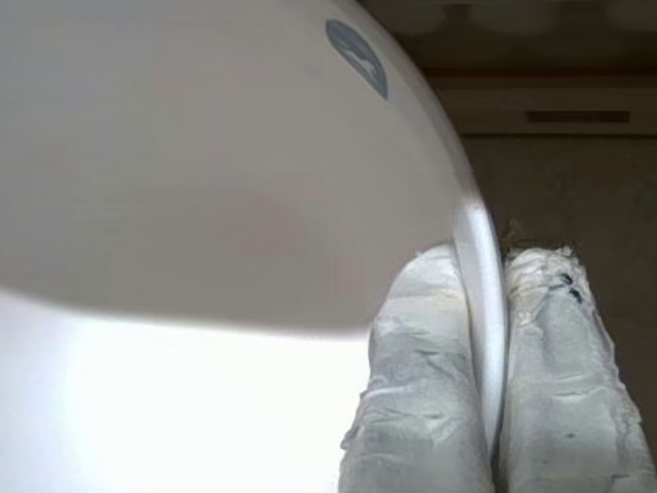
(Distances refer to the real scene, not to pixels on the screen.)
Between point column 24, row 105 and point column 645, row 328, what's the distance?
Around 58.8 cm.
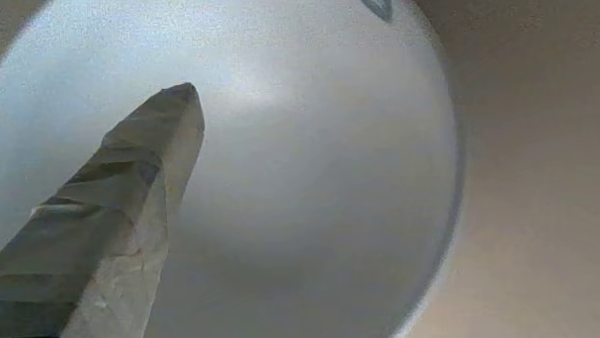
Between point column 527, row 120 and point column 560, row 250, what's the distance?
Around 4.2 cm.
